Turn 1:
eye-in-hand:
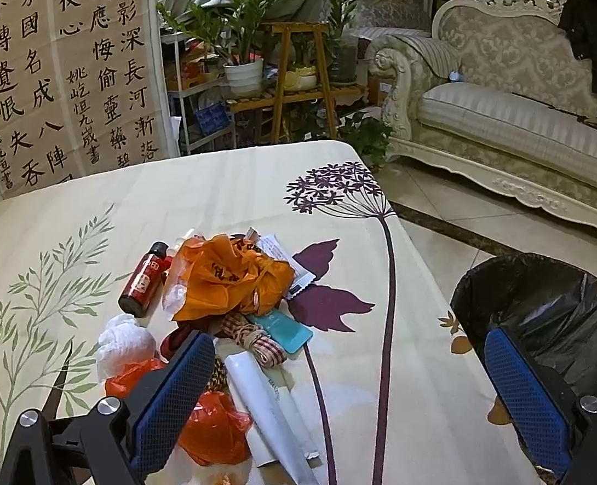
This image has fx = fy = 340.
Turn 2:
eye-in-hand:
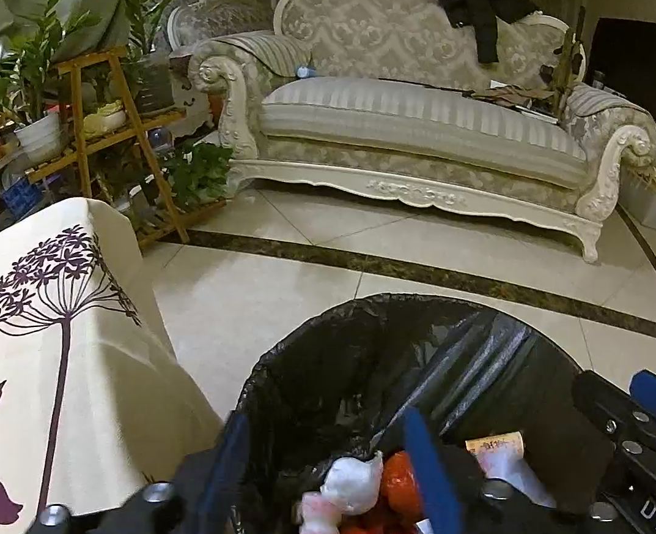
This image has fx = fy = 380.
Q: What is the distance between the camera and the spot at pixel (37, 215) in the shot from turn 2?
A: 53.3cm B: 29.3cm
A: B
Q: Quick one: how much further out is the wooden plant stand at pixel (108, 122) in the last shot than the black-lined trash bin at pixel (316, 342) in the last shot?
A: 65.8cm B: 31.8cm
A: A
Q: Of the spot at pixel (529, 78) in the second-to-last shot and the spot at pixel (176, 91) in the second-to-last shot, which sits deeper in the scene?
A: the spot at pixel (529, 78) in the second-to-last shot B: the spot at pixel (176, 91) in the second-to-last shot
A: A
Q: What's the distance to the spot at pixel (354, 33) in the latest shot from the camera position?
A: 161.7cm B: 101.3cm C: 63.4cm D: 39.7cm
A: A
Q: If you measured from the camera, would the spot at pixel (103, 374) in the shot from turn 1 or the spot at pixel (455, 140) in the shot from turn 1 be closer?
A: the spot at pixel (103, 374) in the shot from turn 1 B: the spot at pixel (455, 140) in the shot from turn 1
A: A
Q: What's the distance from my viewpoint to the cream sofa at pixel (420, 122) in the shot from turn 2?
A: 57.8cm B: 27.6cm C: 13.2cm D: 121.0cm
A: D
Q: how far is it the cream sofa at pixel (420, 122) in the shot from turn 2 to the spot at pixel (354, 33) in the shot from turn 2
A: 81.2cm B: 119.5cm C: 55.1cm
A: A
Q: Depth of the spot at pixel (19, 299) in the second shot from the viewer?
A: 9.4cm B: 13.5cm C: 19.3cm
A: C
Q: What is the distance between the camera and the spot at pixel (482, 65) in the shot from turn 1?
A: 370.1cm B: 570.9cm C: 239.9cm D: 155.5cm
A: D
